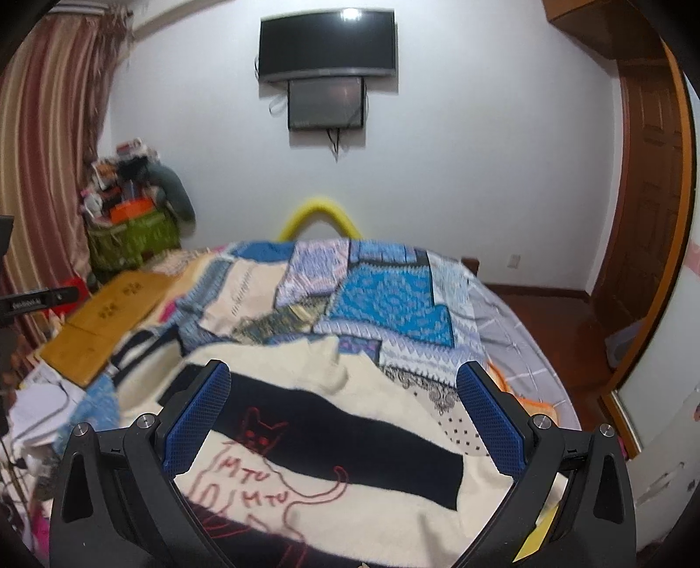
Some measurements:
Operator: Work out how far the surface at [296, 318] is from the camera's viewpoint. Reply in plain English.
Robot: The surface at [296, 318] sits 56.1 centimetres from the camera.
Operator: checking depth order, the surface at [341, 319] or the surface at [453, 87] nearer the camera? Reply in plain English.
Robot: Between the surface at [341, 319] and the surface at [453, 87], the one closer to the camera is the surface at [341, 319].
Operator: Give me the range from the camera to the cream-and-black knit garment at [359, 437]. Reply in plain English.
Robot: Seen from the camera, the cream-and-black knit garment at [359, 437] lies at a depth of 27.9 centimetres.
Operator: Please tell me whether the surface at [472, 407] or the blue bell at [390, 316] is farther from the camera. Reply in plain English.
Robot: I don't see the blue bell anywhere in the frame.
